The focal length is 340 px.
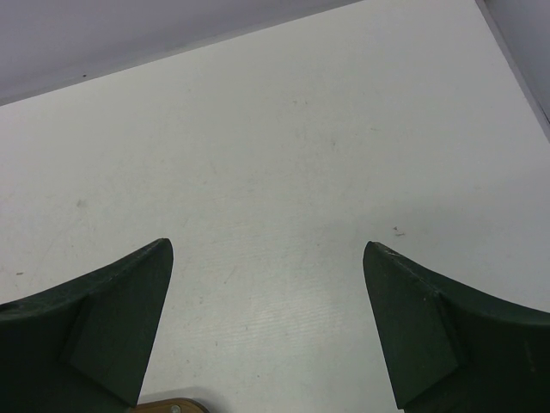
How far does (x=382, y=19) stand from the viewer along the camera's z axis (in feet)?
1.65

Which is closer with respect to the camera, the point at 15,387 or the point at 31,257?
the point at 15,387

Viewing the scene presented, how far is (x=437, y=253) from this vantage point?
0.36 metres

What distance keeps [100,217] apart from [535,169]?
21.80 inches

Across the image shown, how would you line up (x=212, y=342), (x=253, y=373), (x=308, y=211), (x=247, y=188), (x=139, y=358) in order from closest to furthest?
1. (x=139, y=358)
2. (x=253, y=373)
3. (x=212, y=342)
4. (x=308, y=211)
5. (x=247, y=188)

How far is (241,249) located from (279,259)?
0.05 m

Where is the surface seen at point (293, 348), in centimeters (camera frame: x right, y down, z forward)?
(2.1, 15.1, 35.5)

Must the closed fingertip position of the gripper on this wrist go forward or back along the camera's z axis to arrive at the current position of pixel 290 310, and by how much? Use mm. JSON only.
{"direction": "forward", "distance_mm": 222}

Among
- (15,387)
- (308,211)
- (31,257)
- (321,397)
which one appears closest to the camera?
(15,387)

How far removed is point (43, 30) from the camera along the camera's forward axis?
57.3 cm

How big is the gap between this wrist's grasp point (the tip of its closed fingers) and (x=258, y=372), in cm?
25.9

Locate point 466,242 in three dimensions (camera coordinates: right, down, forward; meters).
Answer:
(0.204, 0.039, 0.354)

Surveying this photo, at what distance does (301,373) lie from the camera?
343 millimetres

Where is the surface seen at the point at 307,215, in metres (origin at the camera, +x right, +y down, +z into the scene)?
(0.041, 0.012, 0.410)

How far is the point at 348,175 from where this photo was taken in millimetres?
417

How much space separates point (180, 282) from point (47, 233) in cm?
24.5

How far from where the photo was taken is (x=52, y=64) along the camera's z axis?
25.11 inches

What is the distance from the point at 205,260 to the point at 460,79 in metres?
0.40

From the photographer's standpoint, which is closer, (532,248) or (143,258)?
(143,258)

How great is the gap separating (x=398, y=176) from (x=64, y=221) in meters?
0.47

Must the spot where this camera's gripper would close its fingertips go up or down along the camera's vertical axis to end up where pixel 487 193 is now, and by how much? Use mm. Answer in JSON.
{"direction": "up", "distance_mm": 32}

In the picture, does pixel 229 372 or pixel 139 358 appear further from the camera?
pixel 229 372

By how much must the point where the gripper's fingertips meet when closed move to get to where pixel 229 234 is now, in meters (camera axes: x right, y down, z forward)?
(-0.051, 0.018, 0.276)

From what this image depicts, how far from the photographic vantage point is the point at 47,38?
586 mm

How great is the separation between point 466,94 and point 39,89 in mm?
747

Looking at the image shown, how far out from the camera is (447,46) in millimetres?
457

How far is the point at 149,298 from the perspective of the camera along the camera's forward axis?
0.12 meters
